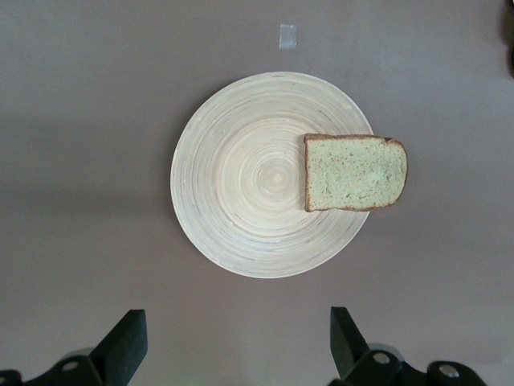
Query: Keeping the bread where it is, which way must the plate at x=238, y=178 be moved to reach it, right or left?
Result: Right.
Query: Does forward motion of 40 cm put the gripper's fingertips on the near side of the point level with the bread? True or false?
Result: False.
